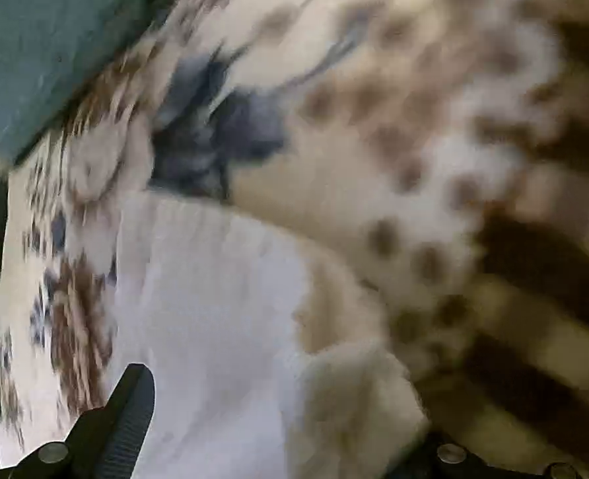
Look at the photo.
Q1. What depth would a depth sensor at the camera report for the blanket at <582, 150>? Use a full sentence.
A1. The z-distance from the camera to the blanket at <582, 150> is 0.084 meters.

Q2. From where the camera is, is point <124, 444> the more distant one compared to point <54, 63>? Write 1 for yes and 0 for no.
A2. 0

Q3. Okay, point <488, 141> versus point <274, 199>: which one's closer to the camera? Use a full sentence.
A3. Comparing point <488, 141> and point <274, 199>, the smaller distance from the camera belongs to point <488, 141>.

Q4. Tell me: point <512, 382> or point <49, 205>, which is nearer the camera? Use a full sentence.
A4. Looking at point <512, 382> and point <49, 205>, what sits nearer the lens is point <512, 382>.

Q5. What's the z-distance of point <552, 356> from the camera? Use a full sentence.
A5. Point <552, 356> is at a depth of 0.085 meters.

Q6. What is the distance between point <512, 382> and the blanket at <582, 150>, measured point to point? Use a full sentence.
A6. Measured in 3D, the distance from point <512, 382> to the blanket at <582, 150> is 0.063 meters.

